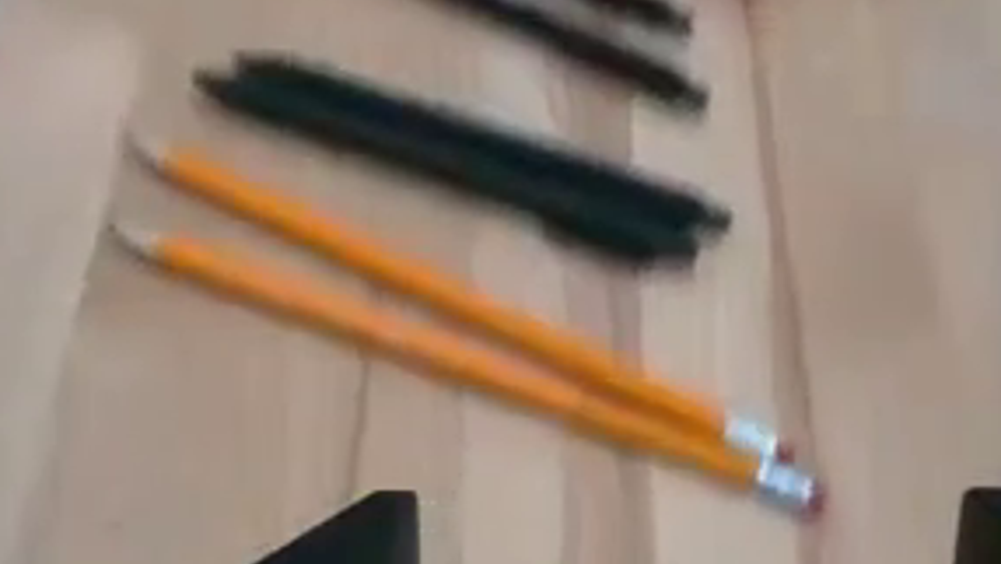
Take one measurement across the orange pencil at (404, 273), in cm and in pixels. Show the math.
Physical span ≈ 19.2 cm
Opposite edges: (131, 142), (787, 458)
Span in the image = √((787 − 131)² + (458 − 142)²) = 728 px
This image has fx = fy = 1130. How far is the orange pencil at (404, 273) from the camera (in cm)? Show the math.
Depth = focal length × physical span ÷ span in the image = 1130 × 19.2 ÷ 728 = 29.8 cm
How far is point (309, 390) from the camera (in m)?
0.275
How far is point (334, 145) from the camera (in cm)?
31.3
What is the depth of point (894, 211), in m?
0.359
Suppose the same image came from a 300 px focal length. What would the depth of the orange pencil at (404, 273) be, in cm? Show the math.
Depth = focal length × physical span ÷ span in the image = 300 × 19.2 ÷ 728 = 7.9 cm
